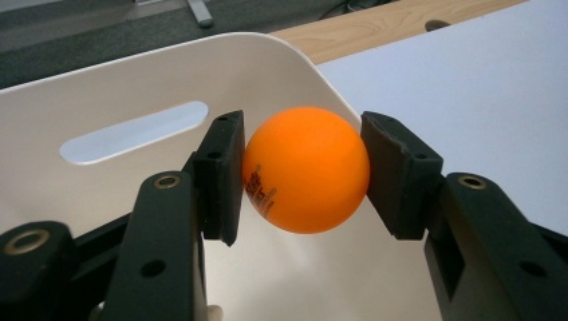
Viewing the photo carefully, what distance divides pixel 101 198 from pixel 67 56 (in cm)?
142.2

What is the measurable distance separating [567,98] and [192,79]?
0.453m

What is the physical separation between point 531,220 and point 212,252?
29.3 cm

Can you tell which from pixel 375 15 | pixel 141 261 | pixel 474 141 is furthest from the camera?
pixel 375 15

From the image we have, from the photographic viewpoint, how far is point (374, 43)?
420 millimetres

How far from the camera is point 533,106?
349mm

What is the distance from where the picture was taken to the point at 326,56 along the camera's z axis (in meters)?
0.397

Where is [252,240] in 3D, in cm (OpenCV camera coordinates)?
(-2.6, 6.5, 23.9)

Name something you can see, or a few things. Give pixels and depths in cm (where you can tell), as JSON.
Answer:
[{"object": "orange ball", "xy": [307, 170]}, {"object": "slot handle", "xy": [134, 133], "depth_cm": 28.5}]

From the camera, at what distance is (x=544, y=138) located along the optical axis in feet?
1.065

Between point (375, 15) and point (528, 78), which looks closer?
point (528, 78)

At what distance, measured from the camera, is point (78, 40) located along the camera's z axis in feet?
4.281

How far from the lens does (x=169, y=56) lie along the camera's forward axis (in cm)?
14.4

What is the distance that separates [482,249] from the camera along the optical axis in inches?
2.12

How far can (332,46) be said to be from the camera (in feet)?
1.346

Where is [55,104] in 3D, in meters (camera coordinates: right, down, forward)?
(-0.105, -0.026, 0.133)

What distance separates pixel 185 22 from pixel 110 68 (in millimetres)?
1506

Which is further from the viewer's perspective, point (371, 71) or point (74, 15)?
point (74, 15)
